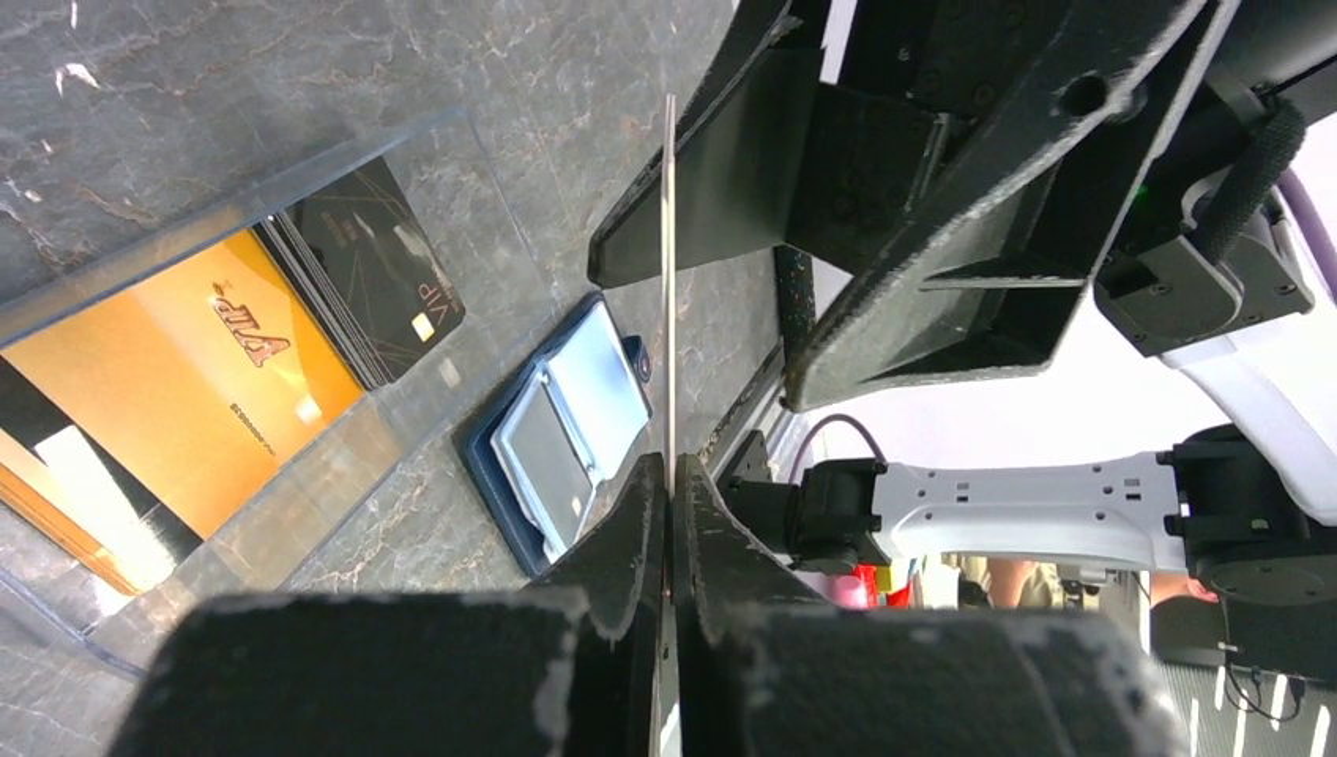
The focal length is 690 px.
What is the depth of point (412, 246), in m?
0.30
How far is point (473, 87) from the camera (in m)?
0.36
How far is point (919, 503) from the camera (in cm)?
50.9
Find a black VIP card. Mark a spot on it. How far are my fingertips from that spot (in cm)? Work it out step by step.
Where the fingertips would meet: pixel (670, 466), depth ~ 14.9 cm
Black VIP card: pixel (355, 220), depth ~ 27.4 cm
Ahead = object depth - fingertip depth = 27.4 - 14.9 = 12.5 cm
Right of the fingertips ~ -12.9 cm
Down from the fingertips ~ -8.3 cm
Total distance = sqrt(ahead**2 + right**2 + down**2) = sqrt(12.5**2 + (-12.9)**2 + (-8.3)**2) = 19.8 cm
